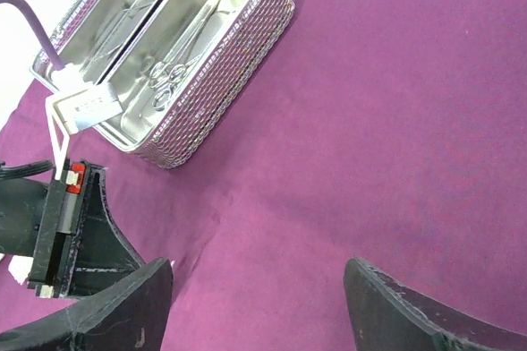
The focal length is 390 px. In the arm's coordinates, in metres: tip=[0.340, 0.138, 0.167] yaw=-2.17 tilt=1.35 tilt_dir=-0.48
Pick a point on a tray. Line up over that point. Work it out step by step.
Tray: at (230, 89)
Spot straight below the gripper: (364, 328)
Offset right in the image ~ -0.106 m
Offset up in the image ~ 0.253 m
Image right, in the arm's axes = (cos(yaw), sin(yaw)) = (cos(-2.17), sin(-2.17)) = (-0.564, -0.826)
Image up, in the arm's axes = (-sin(yaw), cos(yaw)) = (0.826, -0.564)
Move = offset right * image right + offset up * image up = -0.106 * (-0.564, -0.826) + 0.253 * (0.826, -0.564) = (0.269, -0.055) m
New position = tip + move = (0.340, 0.138) + (0.269, -0.055) = (0.609, 0.083) m
Length of the move = sqrt(0.269**2 + (-0.055)**2) = 0.275 m
Lined up to begin with (within 0.02 m)? 0.275 >= 0.02, so no
